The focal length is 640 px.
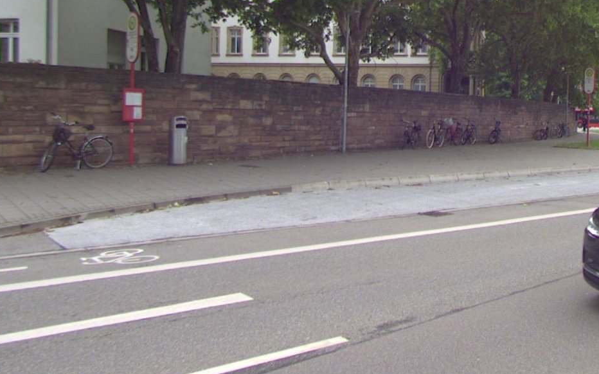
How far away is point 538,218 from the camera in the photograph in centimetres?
1020

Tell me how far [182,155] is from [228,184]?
3331 millimetres

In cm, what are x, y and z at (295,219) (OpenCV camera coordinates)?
(-3, 49, 1047)

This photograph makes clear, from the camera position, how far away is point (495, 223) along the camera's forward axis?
9.89 m

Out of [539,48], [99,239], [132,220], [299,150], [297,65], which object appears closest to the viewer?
[99,239]

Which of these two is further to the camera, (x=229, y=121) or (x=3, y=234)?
(x=229, y=121)

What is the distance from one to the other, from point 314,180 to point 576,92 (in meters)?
43.9

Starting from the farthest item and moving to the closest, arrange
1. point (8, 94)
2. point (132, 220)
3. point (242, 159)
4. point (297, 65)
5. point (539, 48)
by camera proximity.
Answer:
point (297, 65) → point (539, 48) → point (242, 159) → point (8, 94) → point (132, 220)

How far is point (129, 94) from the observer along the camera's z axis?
51.7 ft

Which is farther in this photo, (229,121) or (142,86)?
(229,121)

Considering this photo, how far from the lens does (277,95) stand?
757 inches

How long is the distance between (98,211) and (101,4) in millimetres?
16408

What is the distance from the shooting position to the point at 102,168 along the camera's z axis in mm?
15335

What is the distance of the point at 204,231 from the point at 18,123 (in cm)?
715

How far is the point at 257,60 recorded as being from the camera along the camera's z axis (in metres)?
65.9

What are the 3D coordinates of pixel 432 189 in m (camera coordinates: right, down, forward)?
(2.99, 0.07, 14.11)

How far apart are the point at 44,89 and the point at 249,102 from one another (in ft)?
18.3

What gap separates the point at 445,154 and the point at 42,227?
1429cm

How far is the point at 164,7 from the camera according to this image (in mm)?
18798

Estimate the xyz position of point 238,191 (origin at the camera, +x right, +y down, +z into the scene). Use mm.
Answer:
(-1124, 79, 12604)

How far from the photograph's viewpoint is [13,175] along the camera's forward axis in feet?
46.0

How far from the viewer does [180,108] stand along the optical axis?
17.1m

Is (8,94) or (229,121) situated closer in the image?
(8,94)
